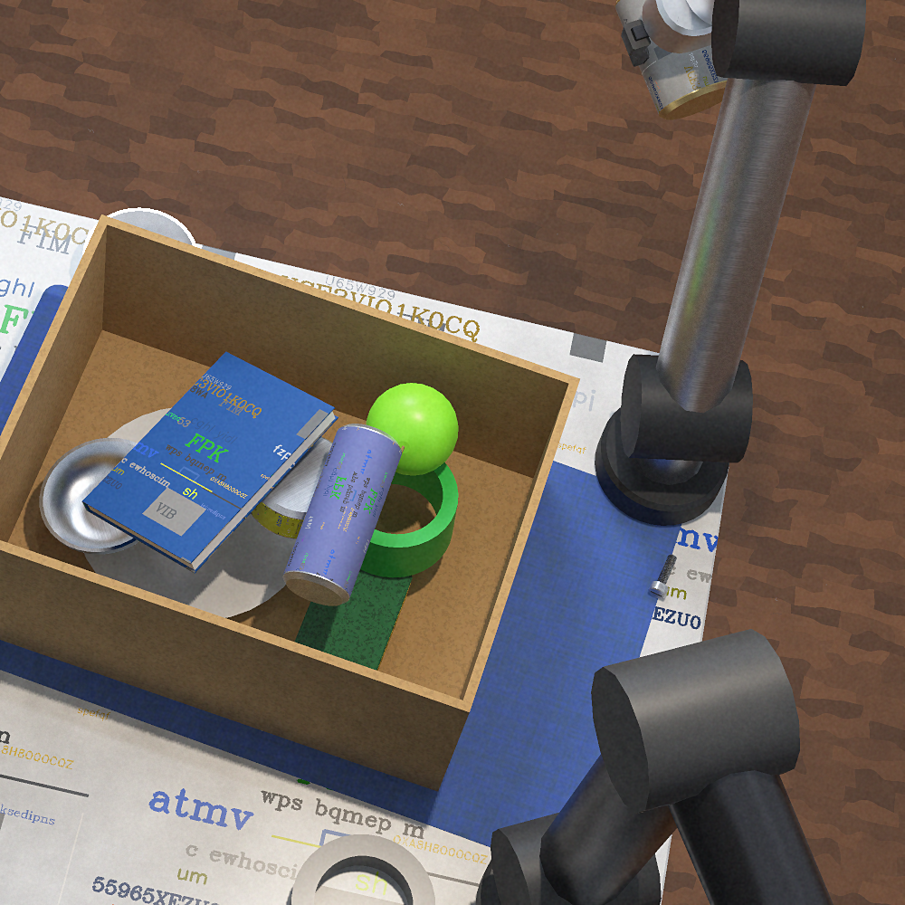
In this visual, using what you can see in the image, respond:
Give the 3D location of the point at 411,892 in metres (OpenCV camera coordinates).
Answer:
(-0.032, 0.337, 1.995)

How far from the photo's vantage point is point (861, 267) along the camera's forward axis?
3.285 metres

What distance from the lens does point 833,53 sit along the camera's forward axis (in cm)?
183.1

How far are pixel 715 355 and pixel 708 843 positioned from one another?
548mm

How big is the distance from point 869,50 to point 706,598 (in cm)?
147.1

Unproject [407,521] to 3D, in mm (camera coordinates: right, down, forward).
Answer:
(-37, 57, 2162)

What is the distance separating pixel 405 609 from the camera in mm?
2125

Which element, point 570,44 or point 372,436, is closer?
point 372,436

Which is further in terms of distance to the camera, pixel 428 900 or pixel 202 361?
pixel 202 361

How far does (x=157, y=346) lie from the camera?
2199 mm

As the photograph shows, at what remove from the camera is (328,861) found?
6.550ft

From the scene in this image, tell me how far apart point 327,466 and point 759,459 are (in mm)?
1238

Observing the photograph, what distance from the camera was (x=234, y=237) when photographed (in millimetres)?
3175

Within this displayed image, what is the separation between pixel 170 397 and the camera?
85.96 inches

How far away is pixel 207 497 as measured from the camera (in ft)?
6.553

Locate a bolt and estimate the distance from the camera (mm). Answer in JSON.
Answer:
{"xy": [660, 585], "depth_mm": 2154}

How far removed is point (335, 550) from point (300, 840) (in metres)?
0.242
